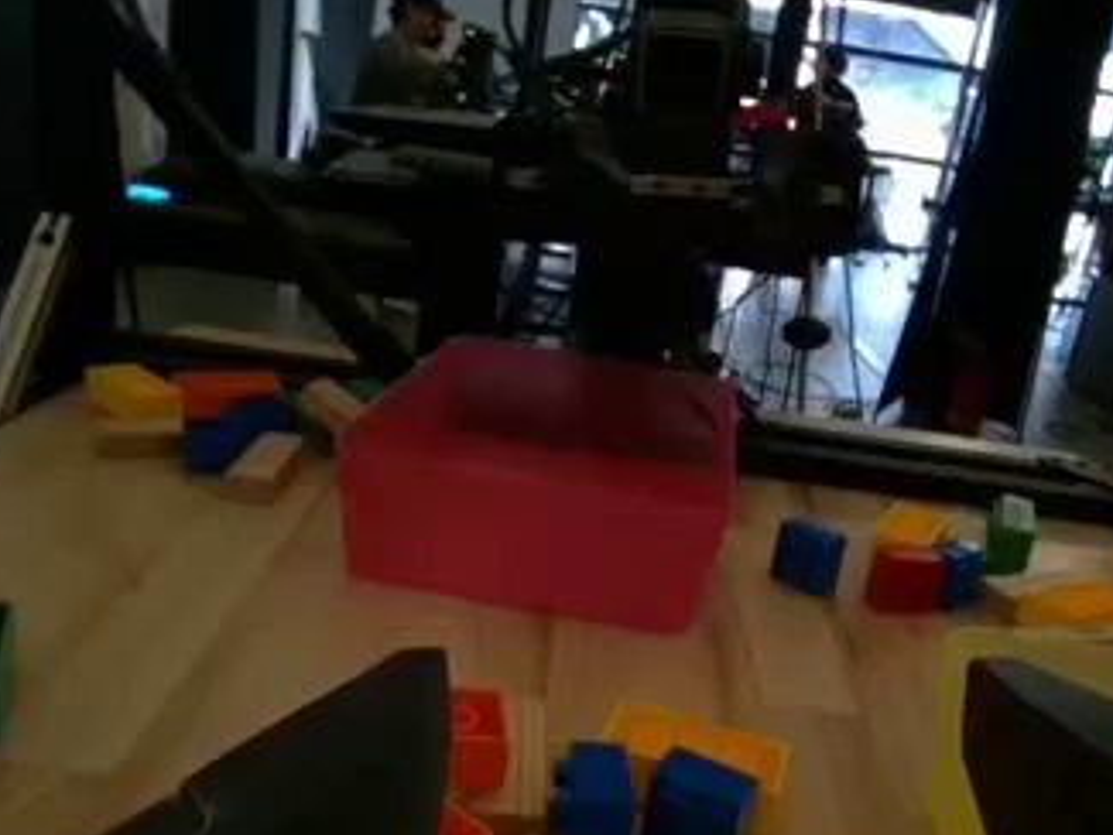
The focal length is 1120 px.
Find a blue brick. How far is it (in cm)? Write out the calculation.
Location: (707, 792)
Edges: (647, 798), (749, 827)
Size in pixels = √((749 − 647)² + (827 − 798)²) = 106 px
True size ≈ 3.3 cm
Depth = focal length × true size ÷ size in pixels = 1120 × 3.3 ÷ 106 = 34.9 cm
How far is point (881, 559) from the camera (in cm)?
59.4
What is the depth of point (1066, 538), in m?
0.740
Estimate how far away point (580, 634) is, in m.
0.510
